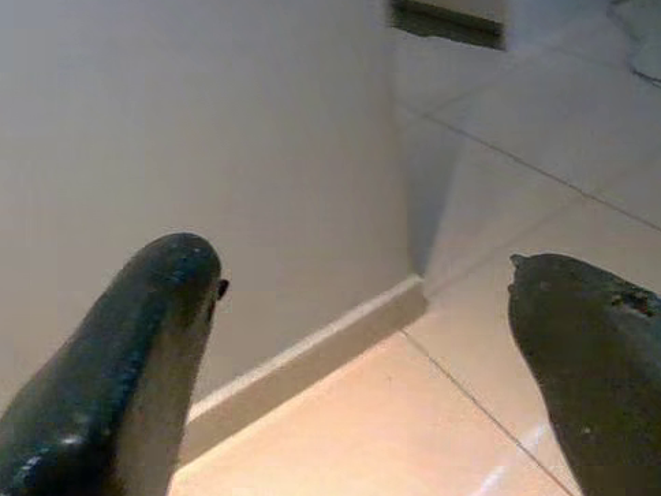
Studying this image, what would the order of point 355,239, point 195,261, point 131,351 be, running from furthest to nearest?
point 355,239 > point 195,261 > point 131,351

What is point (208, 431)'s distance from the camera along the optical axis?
2.801ft

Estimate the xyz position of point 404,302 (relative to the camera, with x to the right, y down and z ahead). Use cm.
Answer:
(12.5, 9.2, 94.1)

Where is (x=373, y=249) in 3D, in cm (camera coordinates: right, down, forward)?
(6.6, 0.2, 85.7)

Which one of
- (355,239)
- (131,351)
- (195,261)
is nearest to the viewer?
(131,351)

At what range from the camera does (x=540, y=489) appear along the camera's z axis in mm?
759

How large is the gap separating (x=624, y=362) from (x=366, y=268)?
0.803m

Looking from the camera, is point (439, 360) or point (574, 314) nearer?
point (574, 314)

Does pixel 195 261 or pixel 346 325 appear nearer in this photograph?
pixel 195 261

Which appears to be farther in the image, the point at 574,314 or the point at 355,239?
the point at 355,239

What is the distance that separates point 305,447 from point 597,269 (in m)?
0.829

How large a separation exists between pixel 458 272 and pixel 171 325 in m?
0.999

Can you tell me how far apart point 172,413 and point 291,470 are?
2.683 feet

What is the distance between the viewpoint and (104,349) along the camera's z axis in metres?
0.064

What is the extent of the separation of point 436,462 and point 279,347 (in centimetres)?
28.4

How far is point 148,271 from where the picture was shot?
0.081 m

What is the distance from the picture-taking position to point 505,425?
0.825 meters

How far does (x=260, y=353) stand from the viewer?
2.786 feet

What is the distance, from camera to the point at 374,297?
91.7cm

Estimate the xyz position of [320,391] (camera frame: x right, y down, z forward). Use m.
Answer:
(-0.018, 0.235, 0.916)

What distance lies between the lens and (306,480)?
82.0cm

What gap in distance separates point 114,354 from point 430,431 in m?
0.836

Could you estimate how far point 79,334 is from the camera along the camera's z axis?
0.068 metres
